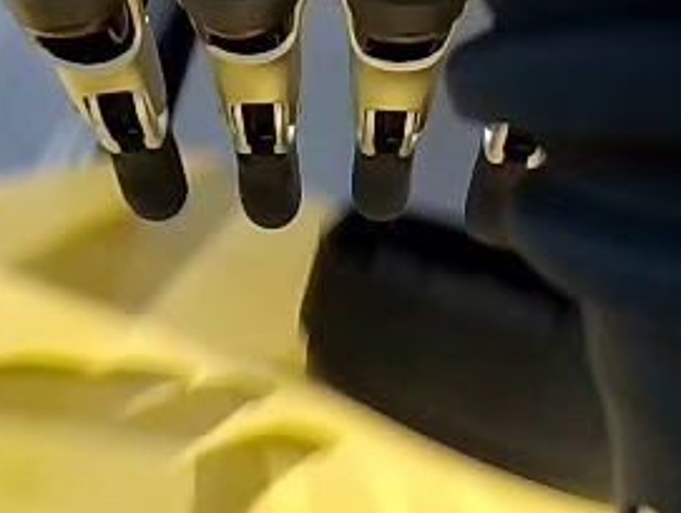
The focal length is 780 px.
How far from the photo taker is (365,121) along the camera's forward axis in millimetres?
176

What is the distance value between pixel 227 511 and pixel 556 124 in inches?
5.27

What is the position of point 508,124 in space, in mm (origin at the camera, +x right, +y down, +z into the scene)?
(13, -10, 66)

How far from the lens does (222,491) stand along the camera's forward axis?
0.176 metres

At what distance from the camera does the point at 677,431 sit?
0.062 metres

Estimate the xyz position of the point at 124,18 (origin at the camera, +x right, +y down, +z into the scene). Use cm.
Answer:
(-3.6, -3.8, 13.7)

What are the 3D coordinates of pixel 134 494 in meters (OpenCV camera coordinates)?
(-0.046, 0.052, 0.166)

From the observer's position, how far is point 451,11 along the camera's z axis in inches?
5.55

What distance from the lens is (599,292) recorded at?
0.062m

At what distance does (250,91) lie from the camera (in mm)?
173

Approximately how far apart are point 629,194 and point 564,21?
0.013m

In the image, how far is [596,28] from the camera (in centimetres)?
5.8

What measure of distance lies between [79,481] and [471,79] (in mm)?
134

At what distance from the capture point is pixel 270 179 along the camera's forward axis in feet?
0.634

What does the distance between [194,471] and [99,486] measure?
0.96 inches

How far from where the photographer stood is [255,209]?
0.657ft
